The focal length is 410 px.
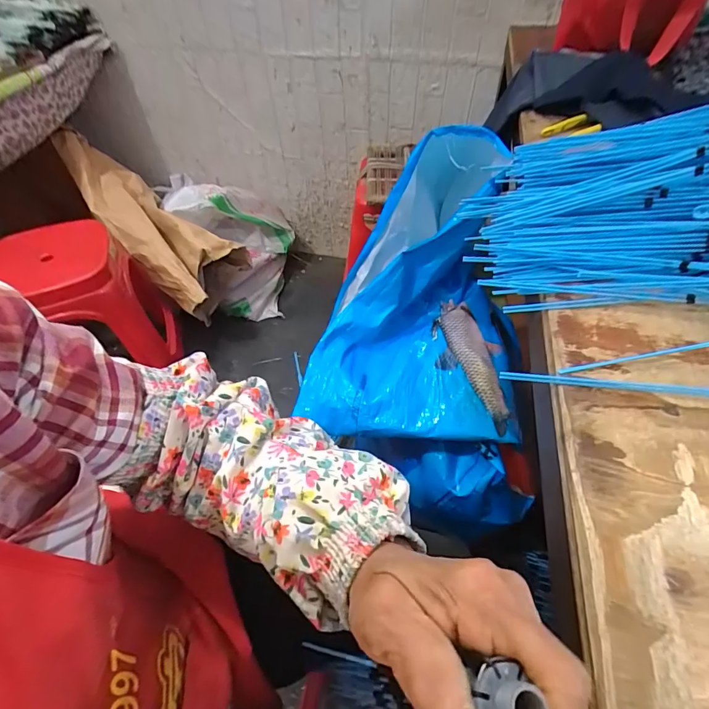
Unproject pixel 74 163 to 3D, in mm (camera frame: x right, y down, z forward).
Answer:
(-830, -564, 1209)

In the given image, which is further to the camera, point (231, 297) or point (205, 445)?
point (231, 297)

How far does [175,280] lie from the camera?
1.172 meters

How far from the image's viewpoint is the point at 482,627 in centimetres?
15.1

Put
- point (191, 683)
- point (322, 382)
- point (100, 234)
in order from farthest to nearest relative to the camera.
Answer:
point (100, 234) → point (322, 382) → point (191, 683)

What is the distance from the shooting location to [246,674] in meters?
0.352

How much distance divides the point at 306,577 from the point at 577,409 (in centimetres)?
21.9

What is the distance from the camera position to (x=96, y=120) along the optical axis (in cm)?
139.2

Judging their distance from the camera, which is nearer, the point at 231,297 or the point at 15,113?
the point at 15,113

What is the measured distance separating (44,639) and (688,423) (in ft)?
1.352

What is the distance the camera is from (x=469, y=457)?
1.936 feet

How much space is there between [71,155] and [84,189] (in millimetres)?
113

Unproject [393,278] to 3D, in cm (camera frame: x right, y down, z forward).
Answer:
(6.1, -12.0, 64.1)

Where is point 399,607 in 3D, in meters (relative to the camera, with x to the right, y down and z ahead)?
(0.018, 0.100, 0.161)

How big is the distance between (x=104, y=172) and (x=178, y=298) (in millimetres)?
446

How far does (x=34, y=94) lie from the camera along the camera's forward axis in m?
1.043

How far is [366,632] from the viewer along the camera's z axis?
164 mm

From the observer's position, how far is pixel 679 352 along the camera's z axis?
1.073 feet

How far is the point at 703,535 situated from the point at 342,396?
15.74 inches

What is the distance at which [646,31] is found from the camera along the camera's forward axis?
0.677 meters

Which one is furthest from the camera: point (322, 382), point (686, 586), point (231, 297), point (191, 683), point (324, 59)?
point (231, 297)

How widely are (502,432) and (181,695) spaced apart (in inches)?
16.70

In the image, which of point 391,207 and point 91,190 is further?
point 91,190
